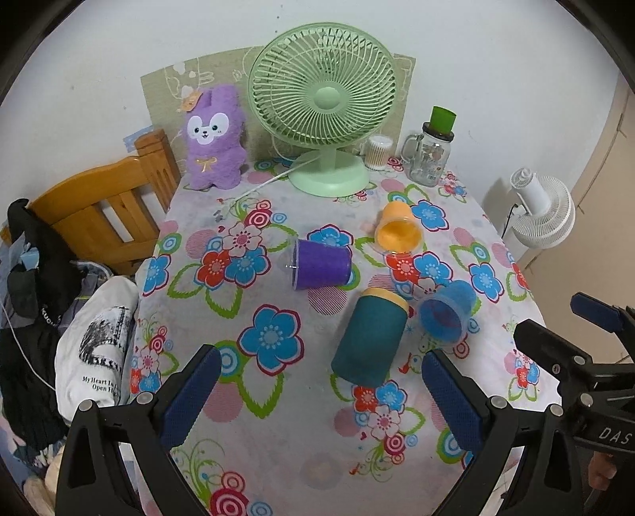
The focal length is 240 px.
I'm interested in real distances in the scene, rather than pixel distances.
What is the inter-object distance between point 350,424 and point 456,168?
763mm

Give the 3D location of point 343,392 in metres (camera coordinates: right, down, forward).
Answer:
(0.029, 0.141, 0.272)

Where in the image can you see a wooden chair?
[103, 210]

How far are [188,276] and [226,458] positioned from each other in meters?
0.276

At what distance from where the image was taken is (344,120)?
299 millimetres

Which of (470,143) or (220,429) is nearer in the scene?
(220,429)

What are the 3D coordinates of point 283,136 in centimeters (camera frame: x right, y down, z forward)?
(-5.8, -22.5, 34.5)

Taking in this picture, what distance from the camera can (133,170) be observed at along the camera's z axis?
418 mm

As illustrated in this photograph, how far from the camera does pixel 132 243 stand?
0.620 metres

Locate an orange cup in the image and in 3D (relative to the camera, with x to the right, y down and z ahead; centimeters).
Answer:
(399, 234), at (13.1, -6.8, 38.2)

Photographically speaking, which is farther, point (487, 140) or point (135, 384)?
point (487, 140)

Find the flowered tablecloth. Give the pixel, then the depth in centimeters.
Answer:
[278, 429], 24.3 centimeters

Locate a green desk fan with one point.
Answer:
(324, 103)

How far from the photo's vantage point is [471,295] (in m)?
0.292

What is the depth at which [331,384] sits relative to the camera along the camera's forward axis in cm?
27.7

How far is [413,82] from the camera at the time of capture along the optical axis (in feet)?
1.343

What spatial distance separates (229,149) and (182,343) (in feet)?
1.213

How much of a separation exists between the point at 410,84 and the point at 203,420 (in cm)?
75.0

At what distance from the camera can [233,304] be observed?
0.331 metres

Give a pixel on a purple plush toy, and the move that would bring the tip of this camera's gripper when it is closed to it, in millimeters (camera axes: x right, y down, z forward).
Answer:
(214, 139), offset (-204, -302, 259)

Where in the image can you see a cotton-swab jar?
[377, 153]

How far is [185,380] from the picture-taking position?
3.07 inches

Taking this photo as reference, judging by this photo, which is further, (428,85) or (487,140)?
(487,140)
